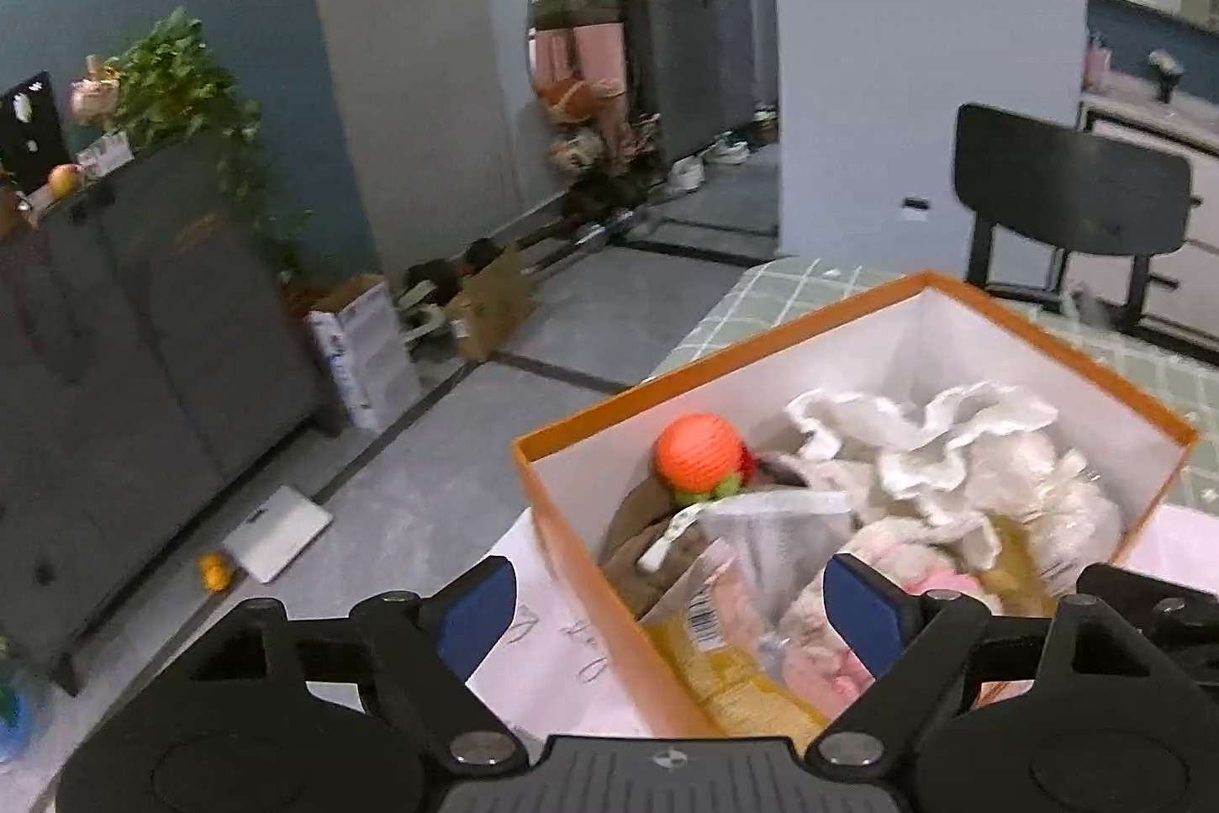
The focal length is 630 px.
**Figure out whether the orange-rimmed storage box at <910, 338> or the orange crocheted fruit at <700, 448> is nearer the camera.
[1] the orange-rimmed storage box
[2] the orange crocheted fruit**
[2]

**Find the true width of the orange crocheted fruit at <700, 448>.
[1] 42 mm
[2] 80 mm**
[1]

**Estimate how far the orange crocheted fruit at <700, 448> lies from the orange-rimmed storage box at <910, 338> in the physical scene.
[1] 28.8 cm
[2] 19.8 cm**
[2]

